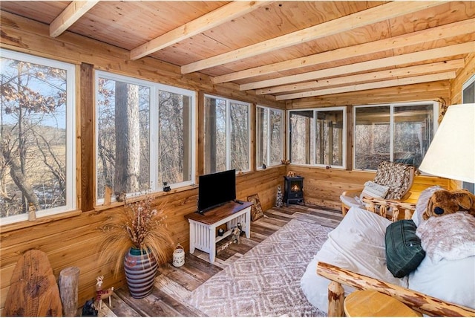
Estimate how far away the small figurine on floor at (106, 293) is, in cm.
213.7
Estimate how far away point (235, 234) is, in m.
3.461
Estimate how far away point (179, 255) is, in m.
2.818
